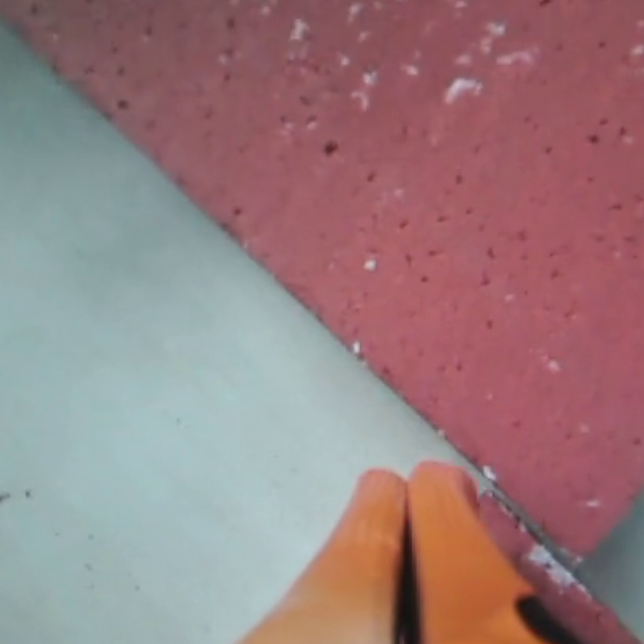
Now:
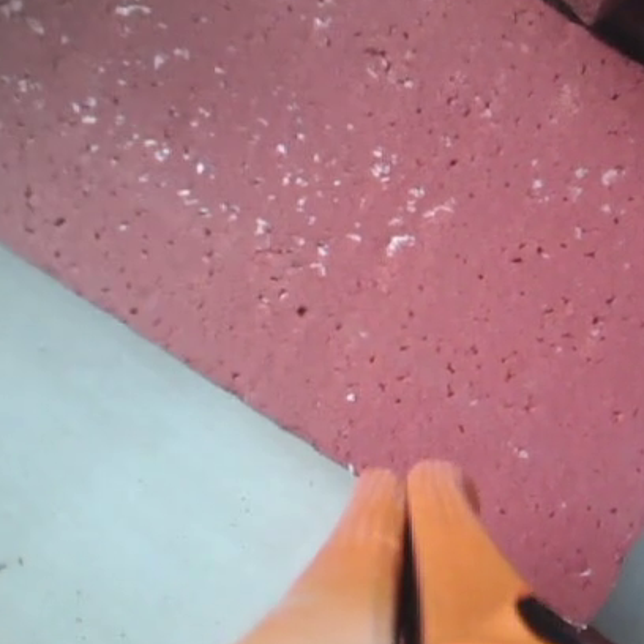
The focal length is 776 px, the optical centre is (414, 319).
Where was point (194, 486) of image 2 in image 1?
[236, 437]
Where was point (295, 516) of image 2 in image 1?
[342, 485]
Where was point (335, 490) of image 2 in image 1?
[389, 461]
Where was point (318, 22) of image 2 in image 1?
out of view
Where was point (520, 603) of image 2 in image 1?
on the gripper
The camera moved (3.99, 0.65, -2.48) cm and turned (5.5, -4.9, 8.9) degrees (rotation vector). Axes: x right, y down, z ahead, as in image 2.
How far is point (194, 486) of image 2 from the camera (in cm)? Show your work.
Match in image 1: (236, 437)
Lens distortion: small
Without the rotation = (236, 437) rotated by (-5.5, 4.9, -8.9) degrees = (328, 533)
Parallax in x = 328 - 194 = 134 px
Pixels from centre = 328 - 414 = -86 px
Depth = (focal length * move right - pixels from centre * move ahead) / parallax = (776 * 3.99 - (-86) * (-2.48)) / 134 = (3096.24 - 213.28) / 134 = 2882.96 / 134 = 21.5 cm
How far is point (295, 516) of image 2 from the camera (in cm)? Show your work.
Match in image 1: (342, 485)
Lens distortion: small
Without the rotation = (342, 485) rotated by (-5.5, 4.9, -8.9) degrees = (440, 568)
Parallax in x = 440 - 295 = 145 px
Pixels from centre = 440 - 414 = 26 px
Depth = (focal length * move right - pixels from centre * move ahead) / parallax = (776 * 3.99 - 26 * (-2.48)) / 145 = (3096.24 - (-64.48)) / 145 = 3160.72 / 145 = 21.8 cm
